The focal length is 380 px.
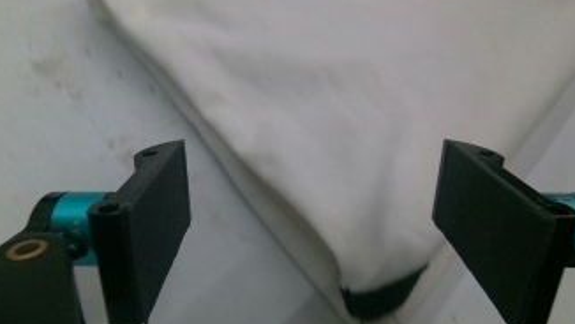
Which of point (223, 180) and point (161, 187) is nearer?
point (161, 187)

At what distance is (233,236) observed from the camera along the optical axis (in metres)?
0.12

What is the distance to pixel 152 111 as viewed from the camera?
5.52 inches

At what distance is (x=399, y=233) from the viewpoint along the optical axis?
5.32 inches

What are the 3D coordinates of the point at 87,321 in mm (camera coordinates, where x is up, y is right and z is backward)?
(-43, -54, -101)

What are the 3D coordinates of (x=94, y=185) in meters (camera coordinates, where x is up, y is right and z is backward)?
(-0.008, -0.062, -0.121)

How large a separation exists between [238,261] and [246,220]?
0.01 m

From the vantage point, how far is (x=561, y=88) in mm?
212

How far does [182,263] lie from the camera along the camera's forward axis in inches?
4.54

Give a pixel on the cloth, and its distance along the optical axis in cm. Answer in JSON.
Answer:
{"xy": [364, 83], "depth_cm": 17.1}

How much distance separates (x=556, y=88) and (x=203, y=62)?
19.0 centimetres

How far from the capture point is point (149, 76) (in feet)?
0.49

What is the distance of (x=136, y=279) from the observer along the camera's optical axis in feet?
0.22

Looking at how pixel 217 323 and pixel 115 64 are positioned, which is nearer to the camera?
pixel 217 323

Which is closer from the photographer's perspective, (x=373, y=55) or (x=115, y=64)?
(x=115, y=64)

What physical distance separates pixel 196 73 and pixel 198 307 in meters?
0.09

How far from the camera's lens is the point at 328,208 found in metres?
0.14

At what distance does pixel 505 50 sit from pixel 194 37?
0.566 ft
